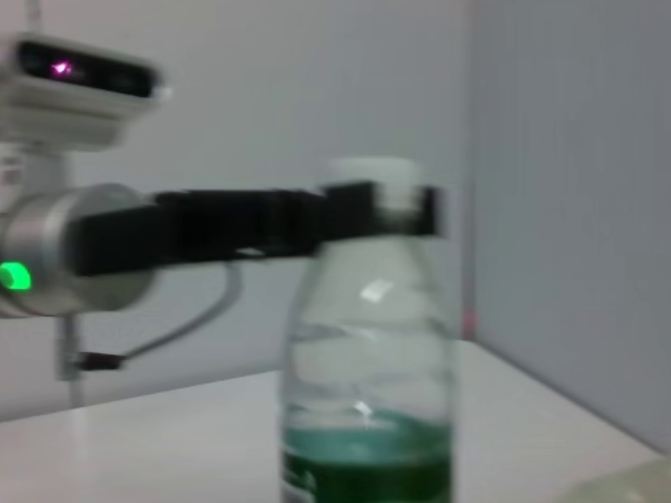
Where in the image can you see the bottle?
[369, 418]

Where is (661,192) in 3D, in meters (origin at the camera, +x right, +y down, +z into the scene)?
(0.226, -0.041, 0.556)

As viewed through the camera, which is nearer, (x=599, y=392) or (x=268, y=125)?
(x=599, y=392)

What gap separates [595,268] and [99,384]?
1.494 feet

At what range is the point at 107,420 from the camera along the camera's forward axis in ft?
2.300

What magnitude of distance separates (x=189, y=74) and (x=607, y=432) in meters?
0.460

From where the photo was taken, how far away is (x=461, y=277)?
843 mm

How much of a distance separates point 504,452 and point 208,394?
283 mm

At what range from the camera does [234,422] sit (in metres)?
0.680

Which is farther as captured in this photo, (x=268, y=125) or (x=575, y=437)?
(x=268, y=125)

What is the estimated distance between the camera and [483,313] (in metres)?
0.827

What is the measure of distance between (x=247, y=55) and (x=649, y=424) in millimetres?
455

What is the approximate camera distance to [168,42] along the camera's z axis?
696mm

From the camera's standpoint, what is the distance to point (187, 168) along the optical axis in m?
0.728

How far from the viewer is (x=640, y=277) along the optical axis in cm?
58.8

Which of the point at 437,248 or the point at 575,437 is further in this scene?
the point at 437,248

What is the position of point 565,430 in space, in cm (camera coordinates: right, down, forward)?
(18.1, 14.0, 63.1)

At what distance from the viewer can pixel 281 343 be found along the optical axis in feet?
2.621
